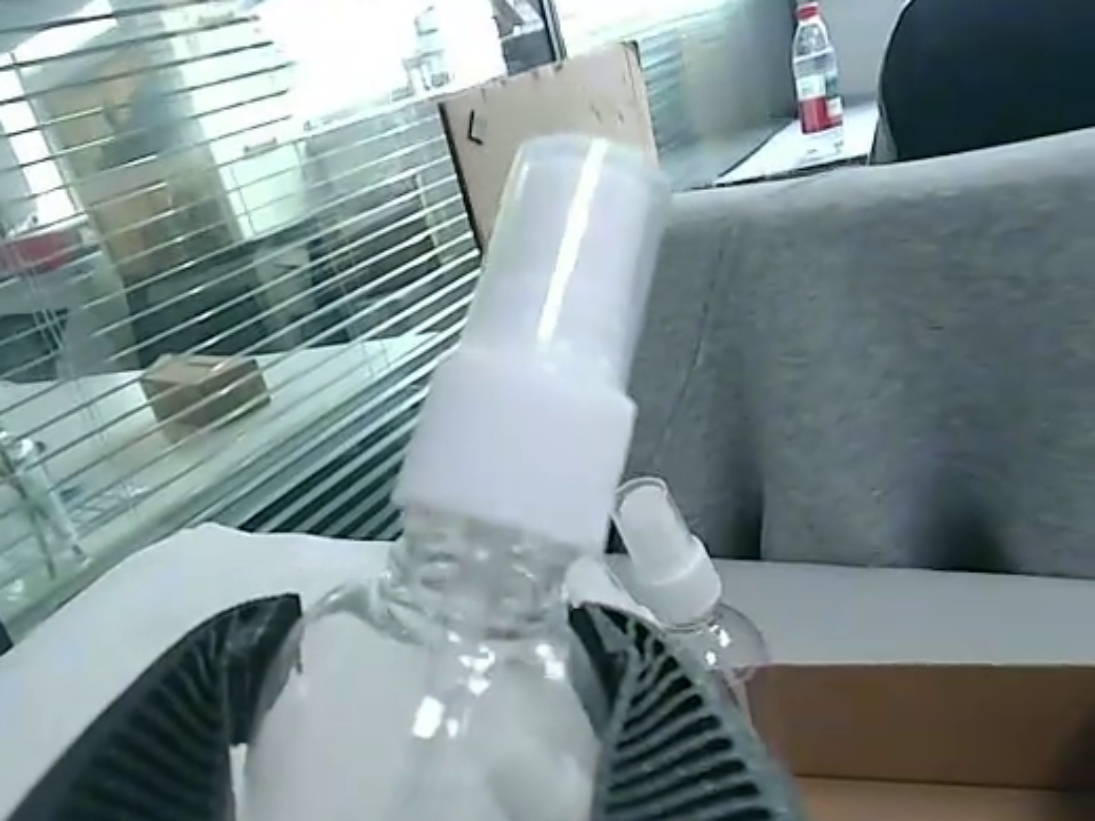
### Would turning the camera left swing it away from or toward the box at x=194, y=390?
toward

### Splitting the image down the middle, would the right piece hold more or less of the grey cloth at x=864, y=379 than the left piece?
more

